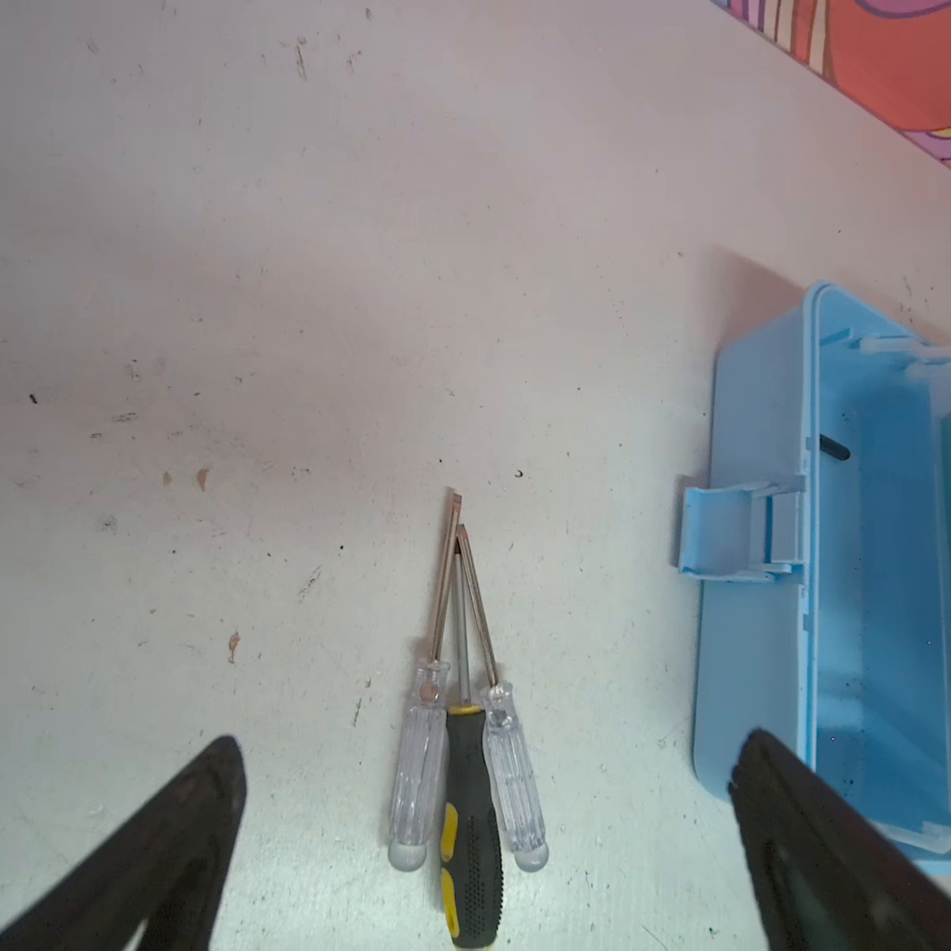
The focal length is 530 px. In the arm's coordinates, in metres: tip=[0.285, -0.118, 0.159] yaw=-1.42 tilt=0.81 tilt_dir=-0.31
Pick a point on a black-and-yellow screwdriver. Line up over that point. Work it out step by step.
Black-and-yellow screwdriver: pixel (467, 846)
Where the gripper would land: (332, 678)
Offset right in the picture ≈ 0.052 m
Offset up in the picture ≈ -0.061 m
Picture right, in the arm's axes = (cos(yaw), sin(yaw)) = (cos(-1.42), sin(-1.42)) = (0.150, -0.989)
Picture up, in the arm's axes = (-sin(yaw), cos(yaw)) = (0.989, 0.150)
Move = offset right × picture right + offset up × picture up = 0.052 × (0.150, -0.989) + (-0.061) × (0.989, 0.150) = (-0.053, -0.061) m
New position = tip + move = (0.285, -0.118) + (-0.053, -0.061) = (0.232, -0.179) m
Length of the move = √((-0.053)² + (-0.061)²) = 0.081 m
Lined up already (within 0.02 m)? 0.081 ≥ 0.02, so no
